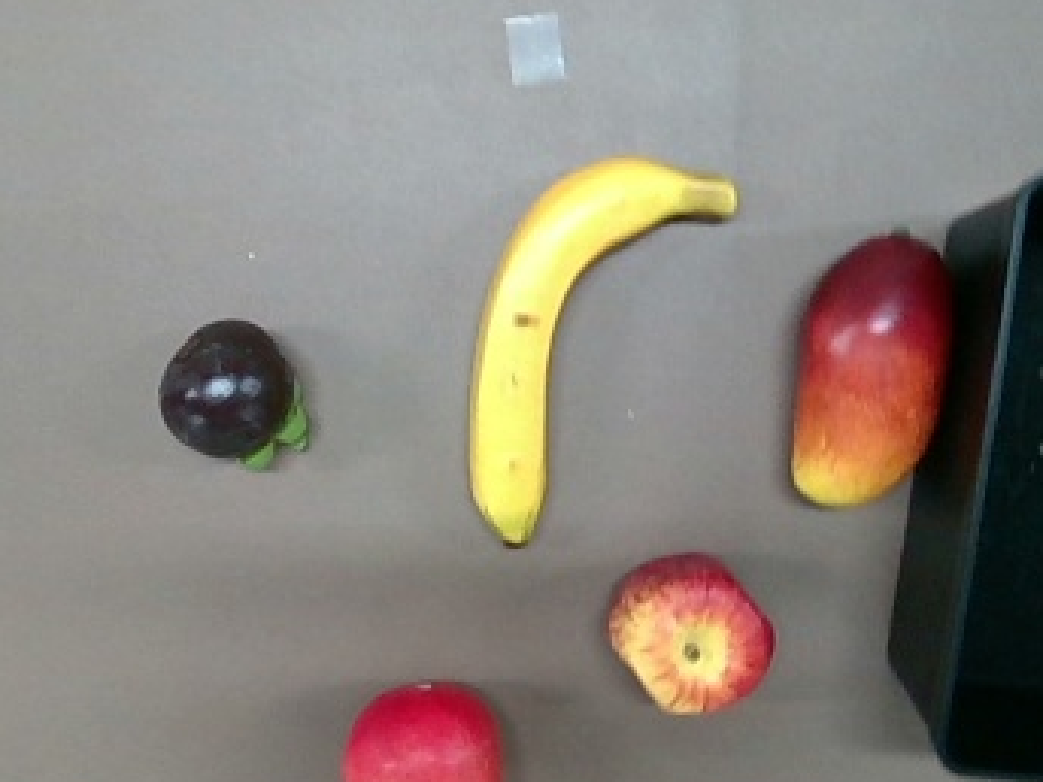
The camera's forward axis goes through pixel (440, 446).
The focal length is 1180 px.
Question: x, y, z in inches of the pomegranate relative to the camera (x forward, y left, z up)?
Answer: (20.5, 0.4, -5.4)

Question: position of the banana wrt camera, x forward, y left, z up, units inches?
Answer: (20.2, -2.9, 4.2)

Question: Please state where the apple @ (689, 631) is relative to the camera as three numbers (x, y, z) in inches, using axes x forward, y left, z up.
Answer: (20.0, -4.3, -3.2)

